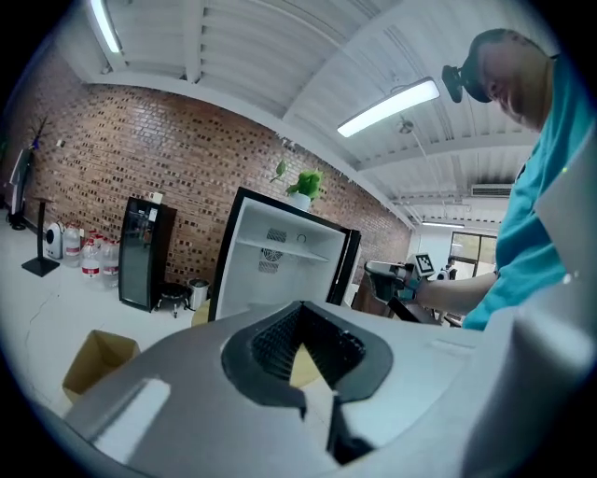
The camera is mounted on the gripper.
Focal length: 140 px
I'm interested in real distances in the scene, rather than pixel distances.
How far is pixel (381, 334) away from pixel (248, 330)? About 7.0 cm.
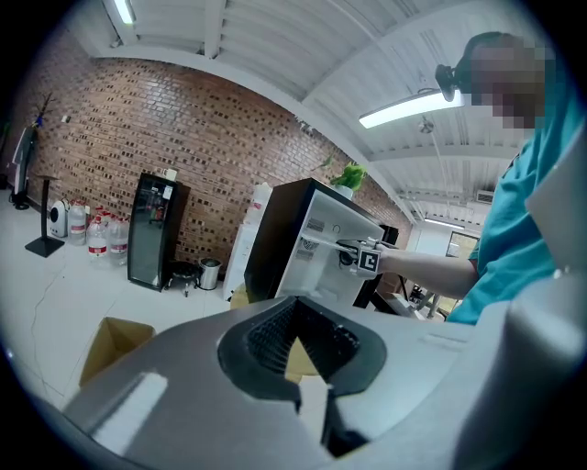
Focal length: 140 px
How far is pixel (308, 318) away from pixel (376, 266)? About 35.5 cm.
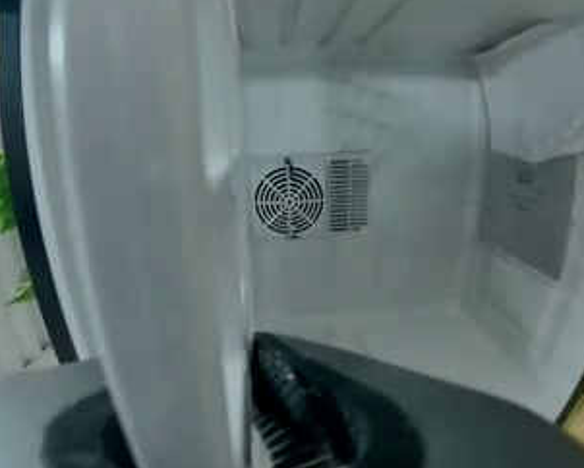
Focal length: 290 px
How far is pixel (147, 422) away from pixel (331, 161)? About 28.1 cm.
